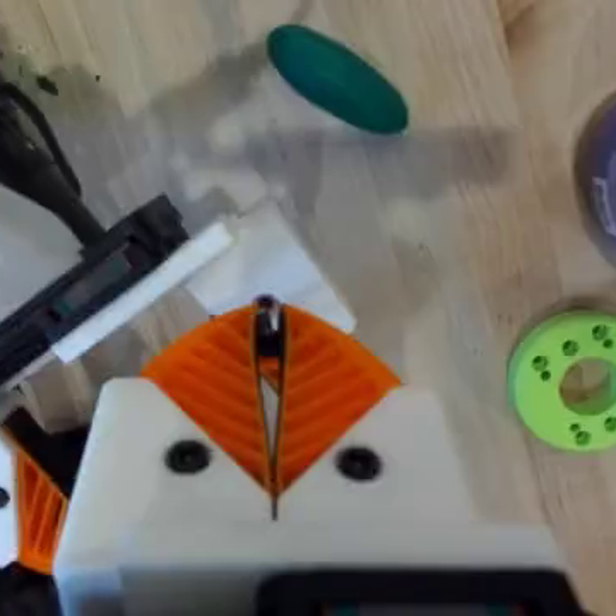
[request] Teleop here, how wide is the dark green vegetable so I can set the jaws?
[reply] About 34 millimeters
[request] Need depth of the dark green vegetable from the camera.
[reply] About 336 millimeters
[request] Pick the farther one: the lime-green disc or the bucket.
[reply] The lime-green disc
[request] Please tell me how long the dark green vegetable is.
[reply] About 92 millimeters
